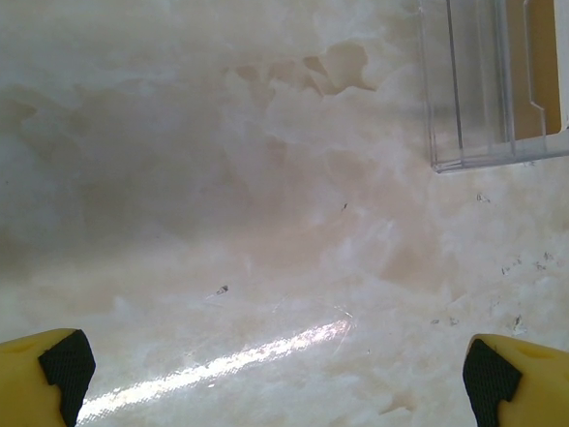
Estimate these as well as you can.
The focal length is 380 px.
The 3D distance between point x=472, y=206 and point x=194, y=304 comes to 184 millimetres.
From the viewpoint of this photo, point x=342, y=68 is 202 millimetres away.
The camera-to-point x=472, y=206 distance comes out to 246 millimetres.
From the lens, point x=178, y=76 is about 165 millimetres away.
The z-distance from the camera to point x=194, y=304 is 171 millimetres.
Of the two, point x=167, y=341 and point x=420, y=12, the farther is point x=420, y=12.
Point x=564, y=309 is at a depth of 292 millimetres.
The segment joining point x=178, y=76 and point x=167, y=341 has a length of 116 millimetres.
